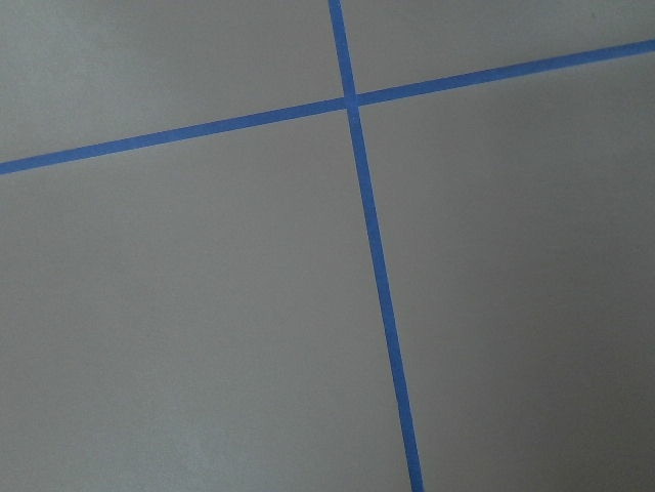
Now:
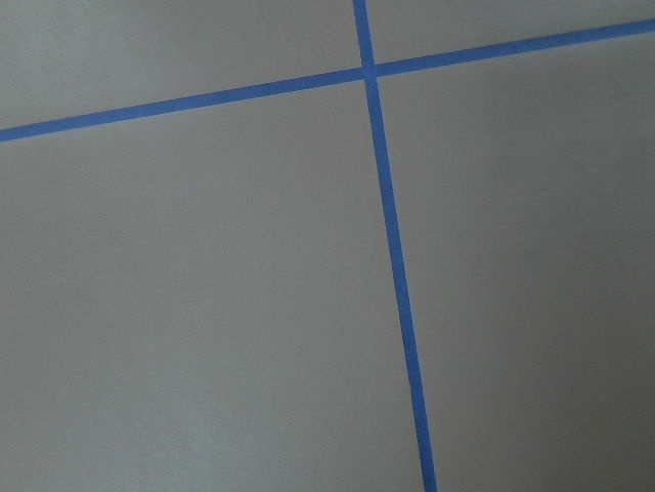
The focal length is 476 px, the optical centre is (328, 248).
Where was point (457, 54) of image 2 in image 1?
[435, 83]
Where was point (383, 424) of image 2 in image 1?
[372, 441]
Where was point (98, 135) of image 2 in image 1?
[94, 167]
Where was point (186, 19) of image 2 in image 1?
[177, 56]
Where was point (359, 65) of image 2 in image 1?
[341, 95]
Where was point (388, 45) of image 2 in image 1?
[368, 76]
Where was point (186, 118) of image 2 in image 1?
[178, 148]
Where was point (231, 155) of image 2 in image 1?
[221, 183]
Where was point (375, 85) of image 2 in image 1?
[356, 114]
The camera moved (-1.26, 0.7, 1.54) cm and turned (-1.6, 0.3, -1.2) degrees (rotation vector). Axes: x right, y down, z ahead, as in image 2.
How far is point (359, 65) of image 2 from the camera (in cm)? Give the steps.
In image 1: (341, 95)
Lens distortion: small
With the camera's turn undone = (341, 95) rotated by (1.6, -0.3, 1.2) degrees = (342, 81)
Disparity in x = 342 - 359 = -17 px
Pixels from centre = 342 - 328 = 14 px
Depth = (focal length * move right - pixels from centre * move ahead) / disparity = (476 * (-1.26) - 14 * 1.54) / (-17) = (-599.76 - 21.56) / (-17) = -621.32 / (-17) = 36.5 cm
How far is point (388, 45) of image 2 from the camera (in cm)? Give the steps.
In image 1: (368, 76)
Lens distortion: small
With the camera's turn undone = (368, 76) rotated by (1.6, -0.3, 1.2) degrees = (370, 62)
Disparity in x = 370 - 388 = -18 px
Pixels from centre = 370 - 328 = 42 px
Depth = (focal length * move right - pixels from centre * move ahead) / disparity = (476 * (-1.26) - 42 * 1.54) / (-18) = (-599.76 - 64.68) / (-18) = -664.44 / (-18) = 36.9 cm
